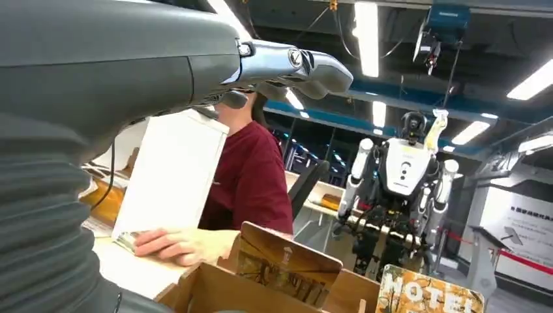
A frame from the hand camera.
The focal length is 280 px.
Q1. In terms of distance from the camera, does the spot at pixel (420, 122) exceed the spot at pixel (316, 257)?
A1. yep

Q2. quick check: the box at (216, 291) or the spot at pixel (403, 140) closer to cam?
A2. the box at (216, 291)

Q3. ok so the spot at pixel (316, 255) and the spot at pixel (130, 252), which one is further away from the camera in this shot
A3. the spot at pixel (130, 252)

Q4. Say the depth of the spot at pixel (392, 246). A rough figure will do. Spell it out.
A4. one thousand eight hundred forty-two millimetres

